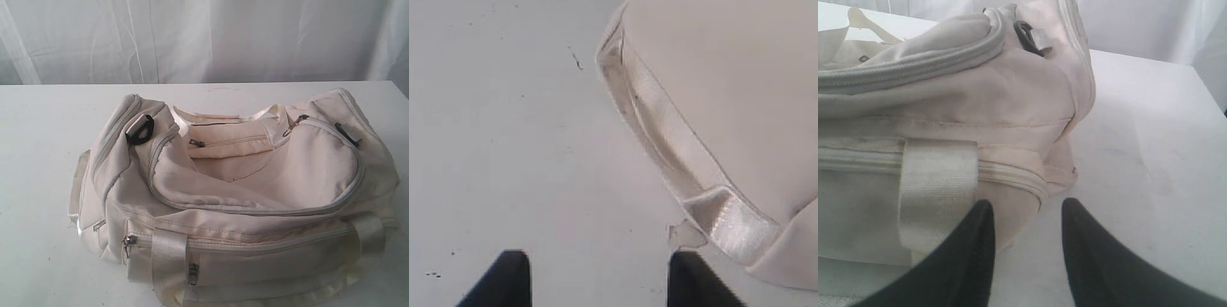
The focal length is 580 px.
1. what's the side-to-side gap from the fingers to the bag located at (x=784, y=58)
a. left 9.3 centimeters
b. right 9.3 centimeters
b. right 9.3 centimeters
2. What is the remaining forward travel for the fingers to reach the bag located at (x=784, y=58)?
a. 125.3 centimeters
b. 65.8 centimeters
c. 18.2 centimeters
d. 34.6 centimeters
c. 18.2 centimeters
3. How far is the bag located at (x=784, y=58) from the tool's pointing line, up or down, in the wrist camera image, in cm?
Up 0.7 centimeters
